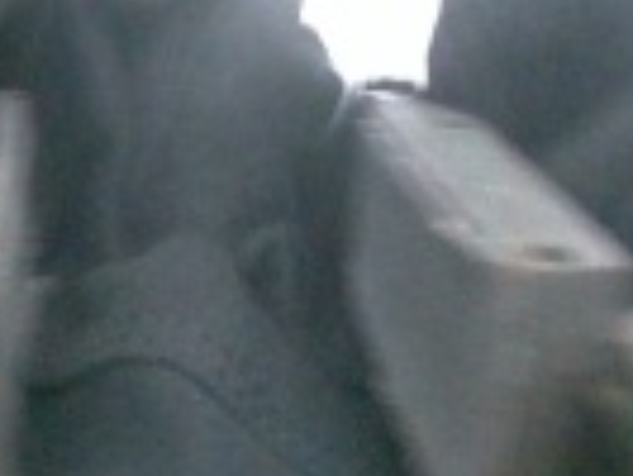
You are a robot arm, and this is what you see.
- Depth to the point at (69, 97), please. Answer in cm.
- 11.6 centimeters.
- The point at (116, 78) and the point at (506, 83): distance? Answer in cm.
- Estimated: 4.5 centimeters.
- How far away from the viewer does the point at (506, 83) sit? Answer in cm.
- I'd estimate 12.4 centimeters.
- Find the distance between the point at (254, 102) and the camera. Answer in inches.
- About 4.8 inches from the camera.
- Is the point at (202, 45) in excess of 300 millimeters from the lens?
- No.
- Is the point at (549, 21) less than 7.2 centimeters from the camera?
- No.
